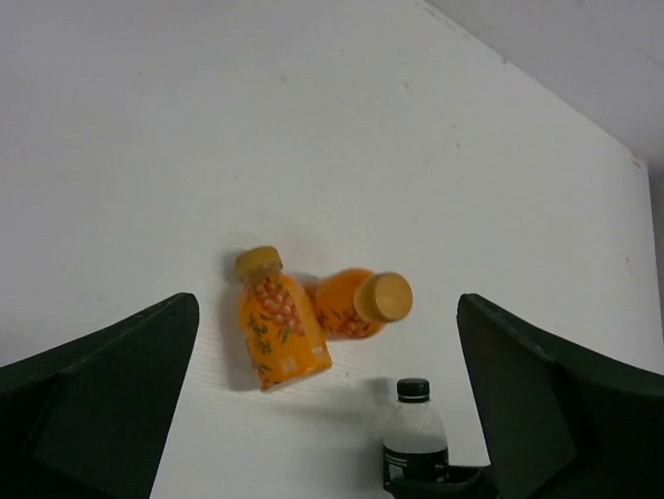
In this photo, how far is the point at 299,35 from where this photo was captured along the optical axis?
504 millimetres

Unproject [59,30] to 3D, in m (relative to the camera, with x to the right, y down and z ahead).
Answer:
(-0.232, -0.186, 0.374)

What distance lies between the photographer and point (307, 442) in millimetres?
394

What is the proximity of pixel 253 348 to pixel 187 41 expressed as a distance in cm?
30.6

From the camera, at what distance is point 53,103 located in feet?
1.175

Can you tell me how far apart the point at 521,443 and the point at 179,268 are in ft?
1.083

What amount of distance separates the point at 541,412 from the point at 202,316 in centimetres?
32.8

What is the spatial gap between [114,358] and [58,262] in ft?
0.929

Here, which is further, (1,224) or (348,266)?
(348,266)

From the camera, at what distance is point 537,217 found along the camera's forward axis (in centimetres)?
64.8

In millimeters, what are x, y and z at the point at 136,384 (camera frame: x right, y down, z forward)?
(-49, 34, 108)

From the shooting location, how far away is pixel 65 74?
14.48 inches

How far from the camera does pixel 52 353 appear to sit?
0.095 m

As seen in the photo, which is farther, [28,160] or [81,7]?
[81,7]

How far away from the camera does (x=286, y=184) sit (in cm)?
44.7

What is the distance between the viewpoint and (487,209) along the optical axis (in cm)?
59.4

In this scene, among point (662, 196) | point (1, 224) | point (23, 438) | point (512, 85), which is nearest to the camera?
point (23, 438)

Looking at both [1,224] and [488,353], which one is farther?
[1,224]

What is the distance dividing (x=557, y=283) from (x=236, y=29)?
21.61 inches

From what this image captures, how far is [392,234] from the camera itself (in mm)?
500

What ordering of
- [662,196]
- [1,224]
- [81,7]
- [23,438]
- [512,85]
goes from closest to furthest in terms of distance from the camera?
[23,438] < [1,224] < [81,7] < [512,85] < [662,196]

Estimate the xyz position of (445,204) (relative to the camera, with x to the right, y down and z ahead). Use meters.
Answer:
(0.146, -0.058, 0.555)

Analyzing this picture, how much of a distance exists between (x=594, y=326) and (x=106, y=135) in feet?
2.282
